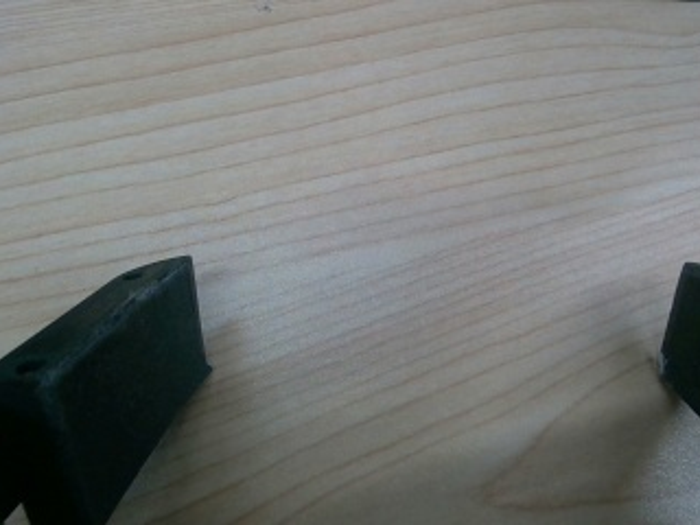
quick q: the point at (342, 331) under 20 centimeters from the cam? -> Yes.
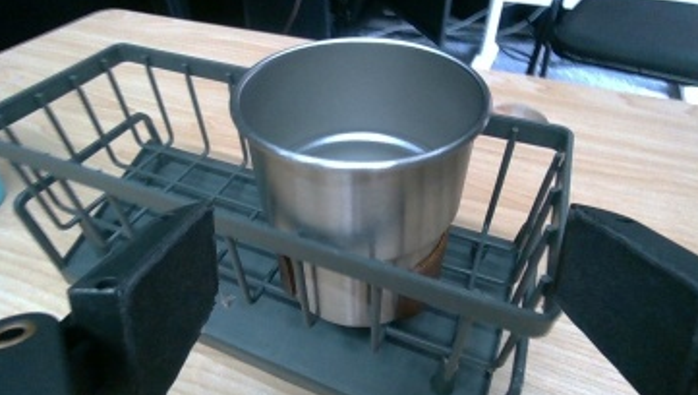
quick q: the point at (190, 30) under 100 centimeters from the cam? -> Yes.
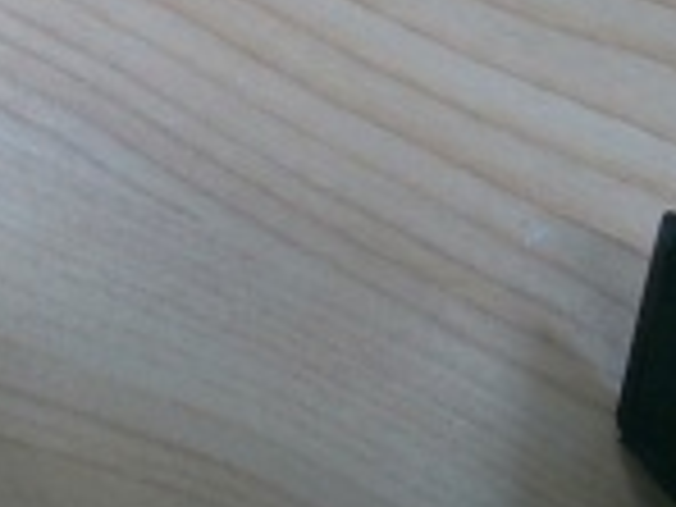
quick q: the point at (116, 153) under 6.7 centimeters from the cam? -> No.
